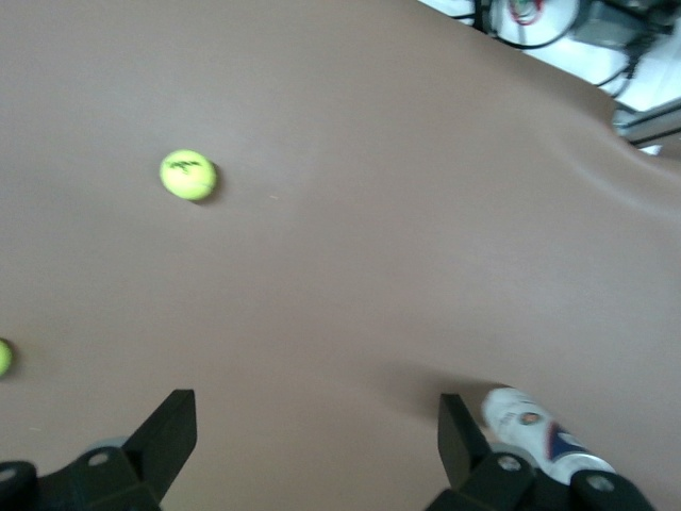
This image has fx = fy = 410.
(1) I want to know how far the can at [537, 426] is from the camera. I need it in inches. No need to be exact. Reply in plain English.
Solution: I'd estimate 20in.
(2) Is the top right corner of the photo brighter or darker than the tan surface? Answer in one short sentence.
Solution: The top right corner has areas that are much brighter than the tan surface.
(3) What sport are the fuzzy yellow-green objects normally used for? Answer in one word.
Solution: Tennis
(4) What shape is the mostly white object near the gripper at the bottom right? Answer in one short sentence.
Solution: It is shaped like a cylinder.
